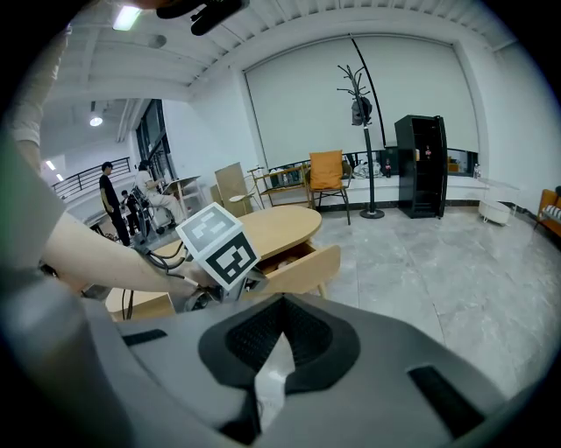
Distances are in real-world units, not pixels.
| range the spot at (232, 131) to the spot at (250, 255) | 233 centimetres. |
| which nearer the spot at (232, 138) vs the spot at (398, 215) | The spot at (398, 215). |
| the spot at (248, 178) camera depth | 201 centimetres. |
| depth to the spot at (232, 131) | 173 centimetres. |
